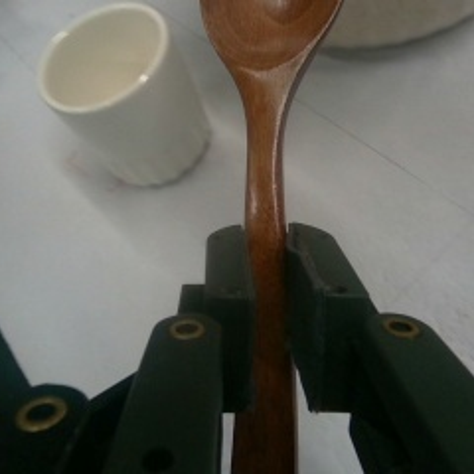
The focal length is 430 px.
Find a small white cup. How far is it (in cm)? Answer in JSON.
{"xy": [113, 79], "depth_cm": 22.7}
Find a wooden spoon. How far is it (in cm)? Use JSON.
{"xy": [265, 32], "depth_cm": 11.3}
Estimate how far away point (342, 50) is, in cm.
23.9
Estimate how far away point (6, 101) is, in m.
0.30
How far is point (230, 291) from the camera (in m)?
0.08
